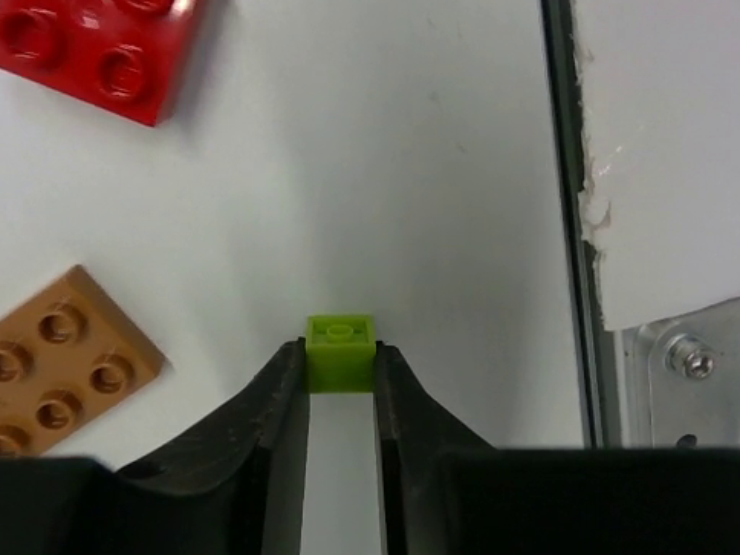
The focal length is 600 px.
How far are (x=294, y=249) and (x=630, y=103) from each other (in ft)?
0.276

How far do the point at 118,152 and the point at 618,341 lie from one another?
0.435ft

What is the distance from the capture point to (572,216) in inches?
5.91

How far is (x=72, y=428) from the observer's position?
0.145 metres

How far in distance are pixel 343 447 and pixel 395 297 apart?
0.047m

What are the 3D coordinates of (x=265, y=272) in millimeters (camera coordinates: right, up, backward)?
(-25, 1, -146)

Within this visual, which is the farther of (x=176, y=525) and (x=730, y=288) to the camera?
(x=730, y=288)

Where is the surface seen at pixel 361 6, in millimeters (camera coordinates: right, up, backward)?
(-2, 57, -127)

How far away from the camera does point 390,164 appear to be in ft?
0.458

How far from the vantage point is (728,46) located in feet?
0.435

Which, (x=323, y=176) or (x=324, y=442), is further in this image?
(x=324, y=442)

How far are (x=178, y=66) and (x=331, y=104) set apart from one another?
0.034 metres

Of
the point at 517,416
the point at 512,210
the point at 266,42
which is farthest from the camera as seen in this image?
the point at 517,416

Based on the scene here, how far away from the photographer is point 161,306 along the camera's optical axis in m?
0.146

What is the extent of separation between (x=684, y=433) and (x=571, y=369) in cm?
3.4

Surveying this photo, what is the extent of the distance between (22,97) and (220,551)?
10.5 centimetres

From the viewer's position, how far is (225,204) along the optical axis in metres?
0.138

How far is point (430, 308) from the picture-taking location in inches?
6.07

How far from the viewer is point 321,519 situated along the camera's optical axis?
17.5 centimetres

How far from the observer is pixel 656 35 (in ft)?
0.427

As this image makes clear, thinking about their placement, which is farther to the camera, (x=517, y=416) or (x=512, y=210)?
(x=517, y=416)

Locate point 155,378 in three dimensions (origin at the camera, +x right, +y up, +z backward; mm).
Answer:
(-52, -24, -144)

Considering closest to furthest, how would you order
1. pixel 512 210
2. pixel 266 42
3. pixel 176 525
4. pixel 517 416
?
pixel 176 525
pixel 266 42
pixel 512 210
pixel 517 416
